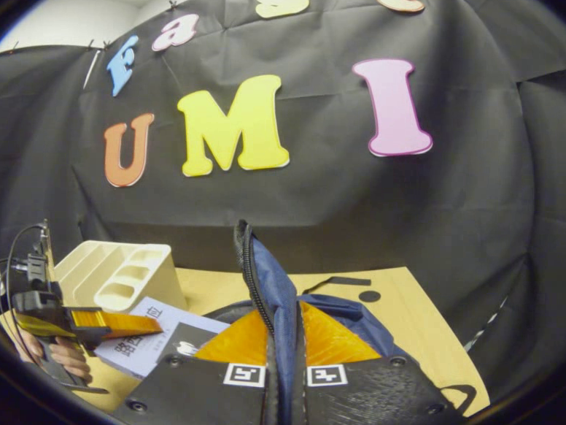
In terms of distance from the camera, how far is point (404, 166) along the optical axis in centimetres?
53.5

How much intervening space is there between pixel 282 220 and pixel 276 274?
51.2 centimetres

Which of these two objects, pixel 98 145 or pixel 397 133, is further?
pixel 98 145

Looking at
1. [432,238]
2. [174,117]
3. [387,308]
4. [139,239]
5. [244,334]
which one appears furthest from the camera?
[139,239]

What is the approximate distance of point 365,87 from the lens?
52.1cm

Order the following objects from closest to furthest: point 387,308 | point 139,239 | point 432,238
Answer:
1. point 387,308
2. point 432,238
3. point 139,239

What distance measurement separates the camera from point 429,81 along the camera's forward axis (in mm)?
453

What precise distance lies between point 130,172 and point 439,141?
1017 mm

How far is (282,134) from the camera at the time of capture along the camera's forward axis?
618 mm

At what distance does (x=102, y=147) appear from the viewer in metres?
0.81

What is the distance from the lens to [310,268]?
69.6 centimetres

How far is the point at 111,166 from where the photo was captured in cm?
79.8

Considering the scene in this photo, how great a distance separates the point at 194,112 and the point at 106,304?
0.67 metres

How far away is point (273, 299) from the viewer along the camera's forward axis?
0.403 feet

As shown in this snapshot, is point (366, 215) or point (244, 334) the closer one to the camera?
point (244, 334)

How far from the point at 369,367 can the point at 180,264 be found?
2.799 ft

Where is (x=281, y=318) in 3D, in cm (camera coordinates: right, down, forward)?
(-0.1, 6.0, 10.9)

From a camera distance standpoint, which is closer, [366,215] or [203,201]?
[366,215]

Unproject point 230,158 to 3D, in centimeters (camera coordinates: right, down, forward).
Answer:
(-15.2, -18.1, 67.4)

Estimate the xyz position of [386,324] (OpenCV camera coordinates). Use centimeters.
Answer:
(21.6, 26.5, 41.7)

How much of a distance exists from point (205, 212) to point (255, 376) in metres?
0.70

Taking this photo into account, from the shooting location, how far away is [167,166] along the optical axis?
28.61 inches

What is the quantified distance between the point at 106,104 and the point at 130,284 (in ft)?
3.24
